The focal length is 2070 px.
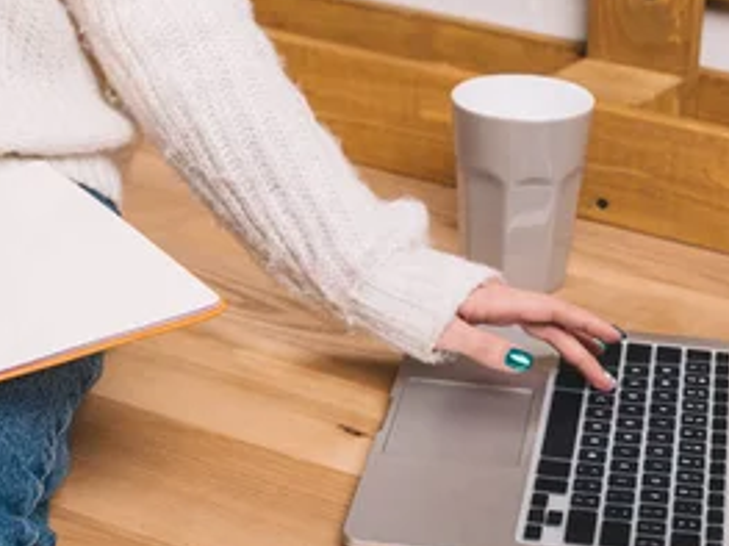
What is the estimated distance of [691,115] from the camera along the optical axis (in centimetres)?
168

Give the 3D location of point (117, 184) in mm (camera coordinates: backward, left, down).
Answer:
(-1371, 164, -59)

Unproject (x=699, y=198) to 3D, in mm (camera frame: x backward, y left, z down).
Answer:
(-1587, -254, -57)

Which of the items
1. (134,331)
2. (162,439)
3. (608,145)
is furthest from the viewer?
(608,145)

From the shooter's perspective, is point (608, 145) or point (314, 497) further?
point (608, 145)

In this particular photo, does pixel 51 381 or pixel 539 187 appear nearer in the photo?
pixel 51 381

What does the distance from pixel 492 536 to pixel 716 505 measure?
0.13 m

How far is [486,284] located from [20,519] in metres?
0.34

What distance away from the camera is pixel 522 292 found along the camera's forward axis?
1282mm

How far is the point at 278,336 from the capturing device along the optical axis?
1453 millimetres

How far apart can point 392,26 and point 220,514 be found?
682 millimetres

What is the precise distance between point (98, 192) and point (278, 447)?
21 cm

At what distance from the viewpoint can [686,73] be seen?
1647 millimetres

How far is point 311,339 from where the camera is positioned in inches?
57.0

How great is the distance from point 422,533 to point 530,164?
347 mm

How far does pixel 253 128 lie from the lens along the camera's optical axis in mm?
1299

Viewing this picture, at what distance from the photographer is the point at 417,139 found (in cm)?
172

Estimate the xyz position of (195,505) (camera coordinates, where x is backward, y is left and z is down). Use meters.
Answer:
(-1.25, 0.10, 0.14)

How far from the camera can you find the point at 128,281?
1.17 meters

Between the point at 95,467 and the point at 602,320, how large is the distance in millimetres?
346

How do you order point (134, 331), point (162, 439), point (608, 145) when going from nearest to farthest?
point (134, 331) → point (162, 439) → point (608, 145)

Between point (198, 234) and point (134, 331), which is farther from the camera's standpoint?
point (198, 234)

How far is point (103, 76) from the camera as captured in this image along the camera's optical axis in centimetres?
139
